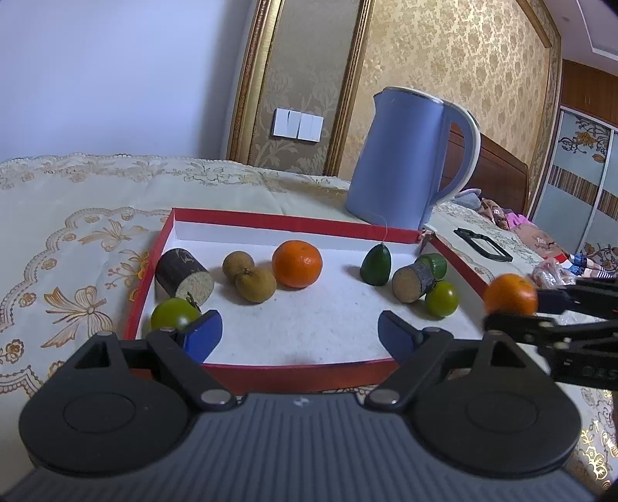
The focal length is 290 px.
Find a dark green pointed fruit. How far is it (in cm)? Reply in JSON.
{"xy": [376, 263], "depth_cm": 27.7}
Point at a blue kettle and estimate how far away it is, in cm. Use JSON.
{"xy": [396, 190], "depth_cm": 42.4}
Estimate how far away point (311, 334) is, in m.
0.204
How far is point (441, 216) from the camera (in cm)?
61.7
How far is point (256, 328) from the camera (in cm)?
19.7
